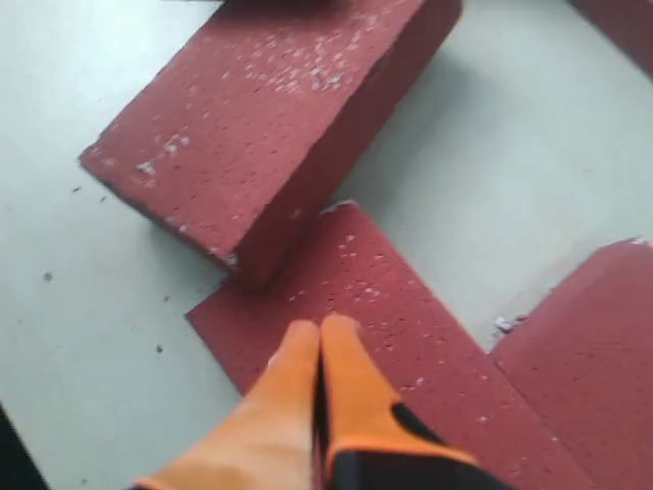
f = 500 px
### Report the depth value at the point at x=472, y=314. Answer in centimeters. Return JSON.
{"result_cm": 32.9}

### How far away from the viewer does the point at x=83, y=334 sit in centimeters? Return JSON.
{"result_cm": 33.2}

### Please give distance of the point at x=209, y=281 from the point at x=472, y=314. Answer in centimeters. Return JSON.
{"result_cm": 17.5}

### Could you estimate how far the point at x=353, y=112 is from the camera in centimeters? Return JSON.
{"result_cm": 26.9}

### What depth would a depth sensor at the camera report for the point at x=209, y=281 in centimeters? Return JSON.
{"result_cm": 33.8}

